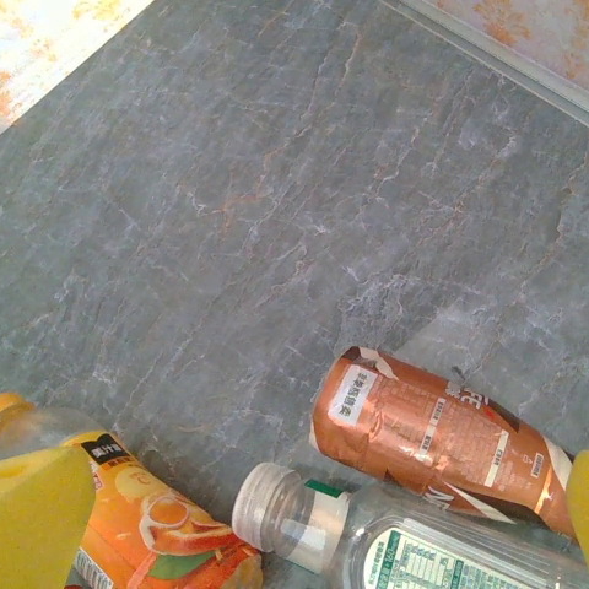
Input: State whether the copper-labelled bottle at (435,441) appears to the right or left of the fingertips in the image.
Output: right
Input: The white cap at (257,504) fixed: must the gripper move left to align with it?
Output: yes
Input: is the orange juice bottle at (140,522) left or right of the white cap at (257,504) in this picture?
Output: left
